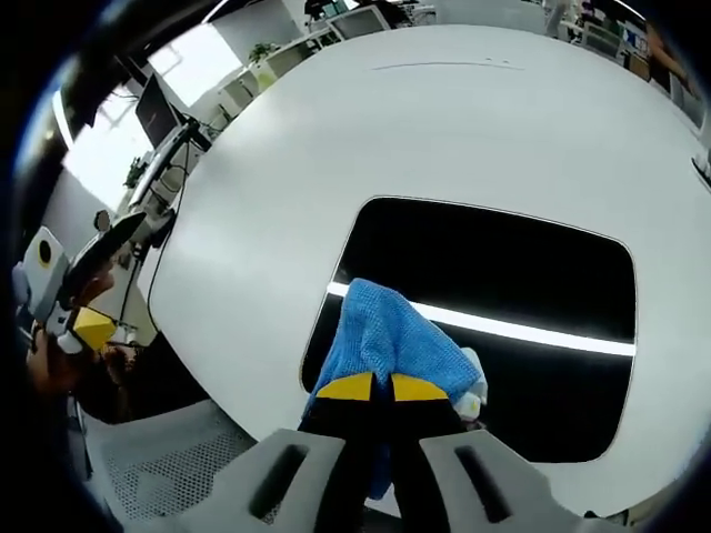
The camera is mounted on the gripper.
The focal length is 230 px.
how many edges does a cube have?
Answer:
twelve edges
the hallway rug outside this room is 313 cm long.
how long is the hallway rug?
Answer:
the hallway rug is 313 cm long.
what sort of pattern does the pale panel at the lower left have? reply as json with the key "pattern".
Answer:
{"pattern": "small holes, like a mesh"}
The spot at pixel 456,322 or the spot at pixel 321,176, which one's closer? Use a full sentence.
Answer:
Between the spot at pixel 321,176 and the spot at pixel 456,322, the one more in the foreground is the spot at pixel 456,322.
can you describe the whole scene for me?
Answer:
a gripper is reaching over a big pale table in what looks like an office, with a cloth at its tips and a dark shiny rectangle on the table. there are desks, screens and bright windows in the background. over on the left, someone's hand is near another gripper-like device.
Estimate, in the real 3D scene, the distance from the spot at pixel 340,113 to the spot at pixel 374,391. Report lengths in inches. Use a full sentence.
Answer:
Between the spot at pixel 340,113 and the spot at pixel 374,391, the distance is 13.5 inches.
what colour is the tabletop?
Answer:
the tabletop is white.
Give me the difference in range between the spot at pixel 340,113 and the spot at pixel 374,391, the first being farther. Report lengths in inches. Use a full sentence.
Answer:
The spot at pixel 340,113 is farther from the camera than the spot at pixel 374,391 by 7.6 inches.
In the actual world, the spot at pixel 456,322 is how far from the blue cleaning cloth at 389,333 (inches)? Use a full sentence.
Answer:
The actual distance between the spot at pixel 456,322 and the blue cleaning cloth at 389,333 is close to 1.8 inches.
